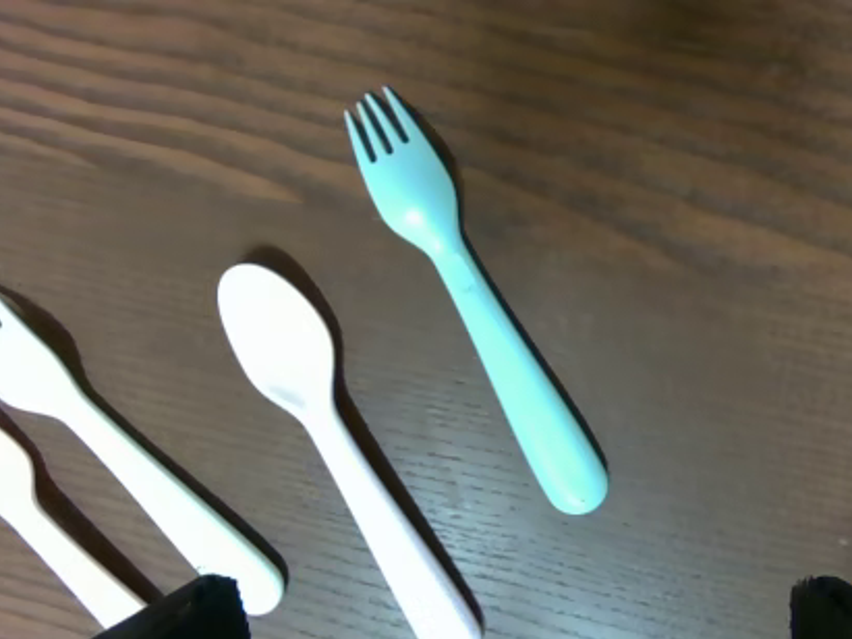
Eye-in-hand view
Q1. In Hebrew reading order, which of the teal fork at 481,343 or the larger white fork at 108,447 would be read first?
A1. the teal fork

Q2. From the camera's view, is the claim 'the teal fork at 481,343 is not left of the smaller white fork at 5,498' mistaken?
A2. no

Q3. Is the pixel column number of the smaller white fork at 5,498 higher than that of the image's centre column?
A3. no

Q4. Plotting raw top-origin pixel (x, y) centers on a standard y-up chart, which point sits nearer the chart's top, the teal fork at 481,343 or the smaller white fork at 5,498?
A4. the smaller white fork

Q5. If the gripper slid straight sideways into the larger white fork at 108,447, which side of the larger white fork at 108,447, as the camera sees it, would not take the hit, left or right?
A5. left

